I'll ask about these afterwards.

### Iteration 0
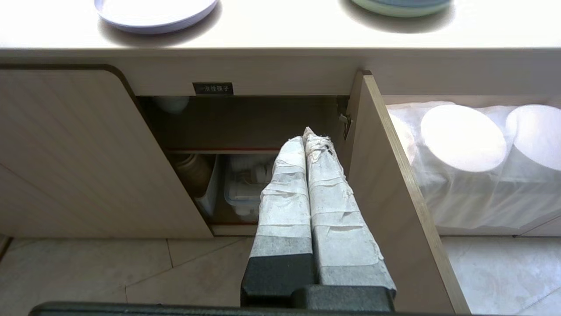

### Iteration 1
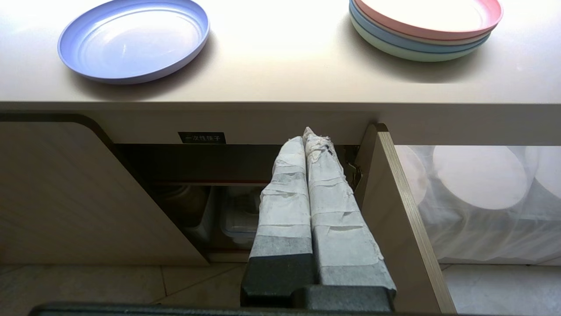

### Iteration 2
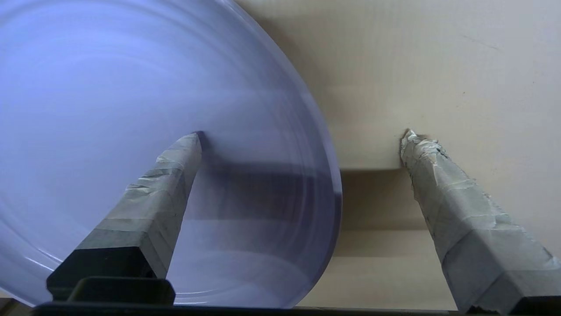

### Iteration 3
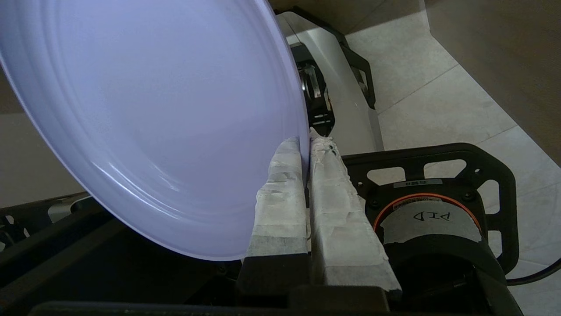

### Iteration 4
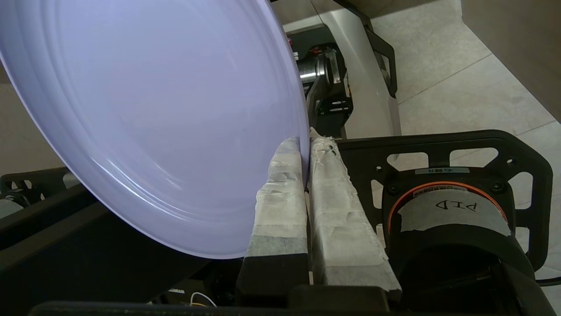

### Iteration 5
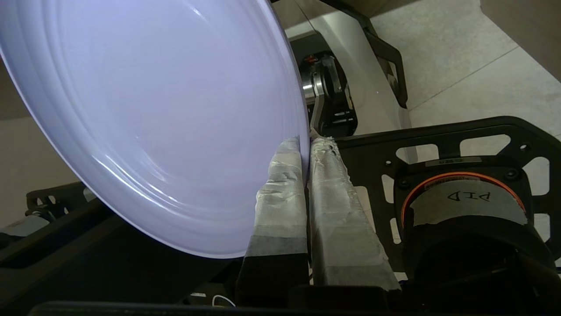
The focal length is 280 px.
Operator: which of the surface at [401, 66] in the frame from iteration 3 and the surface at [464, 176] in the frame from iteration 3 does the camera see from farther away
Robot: The surface at [401, 66] in the frame from iteration 3 is further.
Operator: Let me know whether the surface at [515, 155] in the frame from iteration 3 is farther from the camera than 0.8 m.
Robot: yes
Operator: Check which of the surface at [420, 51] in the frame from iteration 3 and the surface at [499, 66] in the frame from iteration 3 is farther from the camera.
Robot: That's the surface at [420, 51] in the frame from iteration 3.
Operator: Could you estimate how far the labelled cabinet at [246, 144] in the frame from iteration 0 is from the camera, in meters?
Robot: It's roughly 0.811 m from the lens.
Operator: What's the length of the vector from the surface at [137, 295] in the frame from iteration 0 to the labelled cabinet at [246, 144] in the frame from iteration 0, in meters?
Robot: Around 0.718 m.
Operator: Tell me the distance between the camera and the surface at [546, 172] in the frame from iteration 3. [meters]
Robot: 1.157 m.
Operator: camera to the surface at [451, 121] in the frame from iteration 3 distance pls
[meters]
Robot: 1.126 m.
